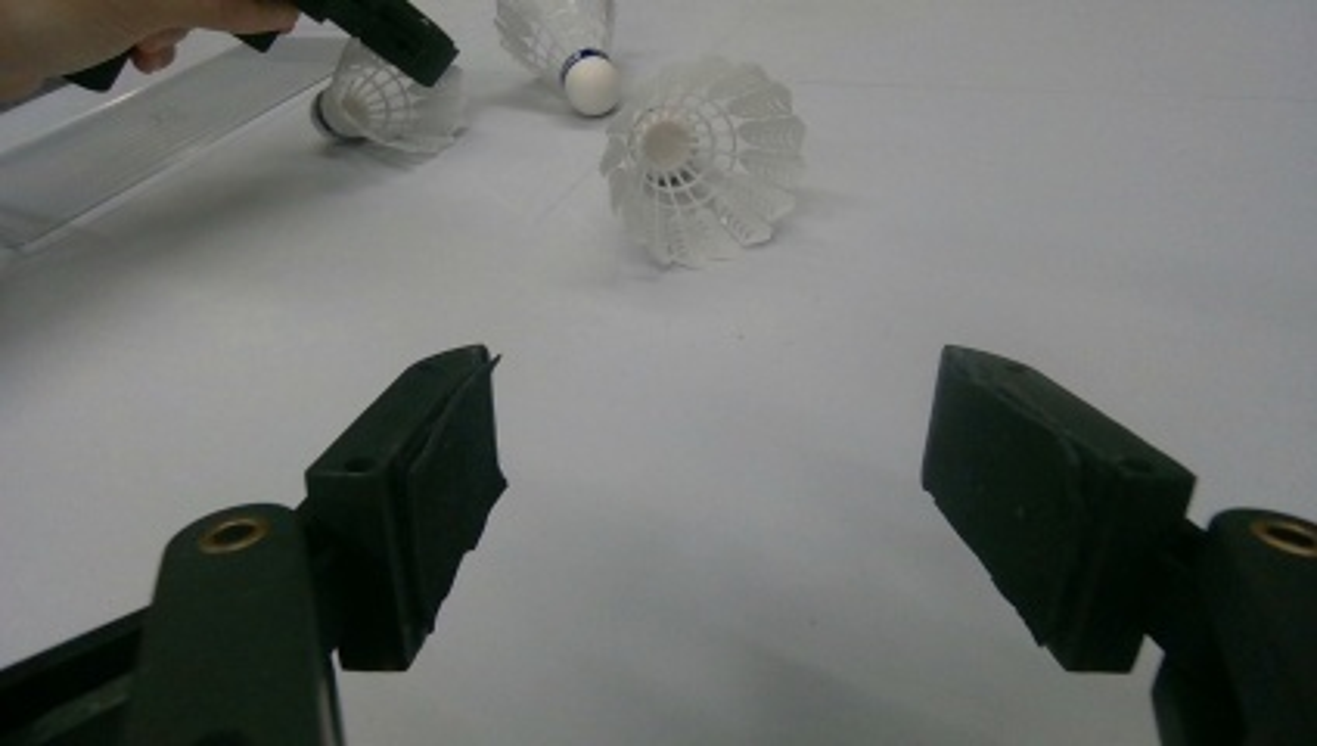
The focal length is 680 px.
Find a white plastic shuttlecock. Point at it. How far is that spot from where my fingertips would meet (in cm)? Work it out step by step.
Where the fingertips would meet: at (710, 412), depth ≈ 11.2 cm
White plastic shuttlecock: at (700, 163), depth ≈ 22.2 cm
Forward = object depth - fingertip depth = 22.2 - 11.2 = 11.0 cm
Right of the fingertips ≈ 0.5 cm
Down from the fingertips ≈ -7.5 cm
Straight-line distance = sqrt(forward^2 + right^2 + down^2) = sqrt(11.0^2 + 0.5^2 + (-7.5)^2) = 13.3 cm
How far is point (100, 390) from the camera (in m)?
0.221
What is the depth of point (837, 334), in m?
0.188
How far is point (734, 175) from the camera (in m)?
0.223
